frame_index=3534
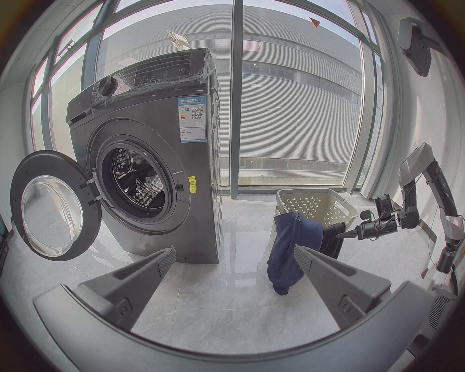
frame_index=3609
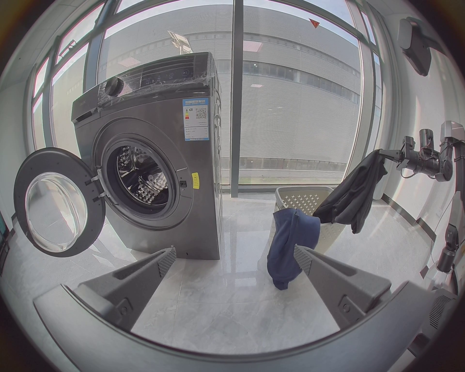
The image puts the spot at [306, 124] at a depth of 1.032 metres.
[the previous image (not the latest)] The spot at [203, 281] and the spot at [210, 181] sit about 0.507 metres from each other.
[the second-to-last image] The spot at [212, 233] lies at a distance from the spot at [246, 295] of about 0.345 metres.
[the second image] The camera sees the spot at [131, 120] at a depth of 0.282 metres.
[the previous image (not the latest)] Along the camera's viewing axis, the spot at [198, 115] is 0.270 metres out.
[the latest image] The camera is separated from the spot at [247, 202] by 1.108 metres.
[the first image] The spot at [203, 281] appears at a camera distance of 0.508 metres.
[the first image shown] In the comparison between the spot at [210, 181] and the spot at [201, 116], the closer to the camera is the spot at [201, 116].
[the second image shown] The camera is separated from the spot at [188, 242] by 0.524 metres.
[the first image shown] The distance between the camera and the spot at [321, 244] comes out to 0.394 metres.
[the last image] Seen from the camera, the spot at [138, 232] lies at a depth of 0.505 metres.
